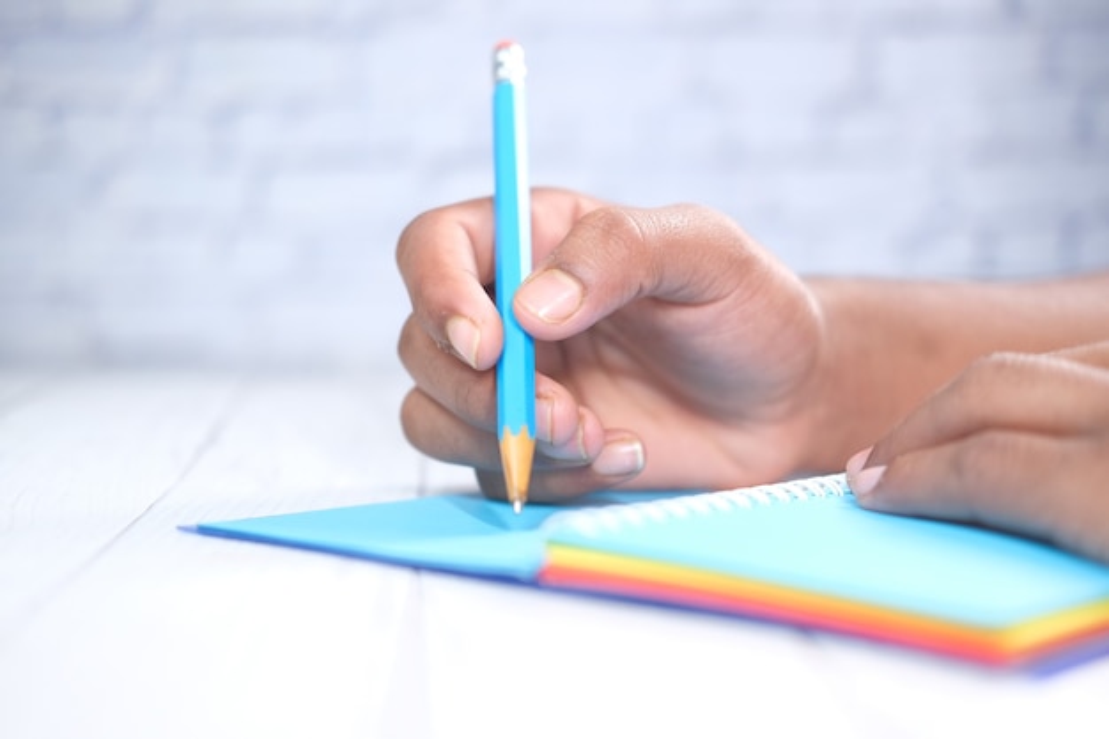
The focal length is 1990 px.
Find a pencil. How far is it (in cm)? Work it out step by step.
Position in the image: (511, 268)
Edges: (507, 41), (518, 513)
Size in the image = √((518 − 507)² + (513 − 41)²) = 472 px
Actual size ≈ 11.3 cm
Depth = focal length × actual size / size in the image = 1990 × 11.3 / 472 = 47.6 cm
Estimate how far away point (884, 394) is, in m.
0.60
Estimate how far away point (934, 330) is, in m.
0.62
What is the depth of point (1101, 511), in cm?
38.4
